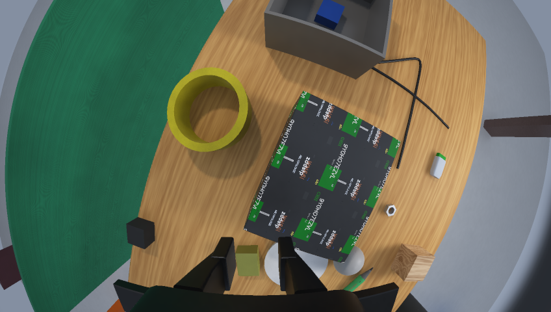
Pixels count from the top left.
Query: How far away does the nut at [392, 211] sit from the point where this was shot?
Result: Approximately 0.269 metres.
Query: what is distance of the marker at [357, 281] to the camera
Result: Approximately 0.268 metres.
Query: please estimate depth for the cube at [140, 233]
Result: Approximately 0.234 metres.
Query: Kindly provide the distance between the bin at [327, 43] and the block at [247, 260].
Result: Approximately 0.278 metres.
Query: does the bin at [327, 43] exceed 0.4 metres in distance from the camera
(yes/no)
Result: No.
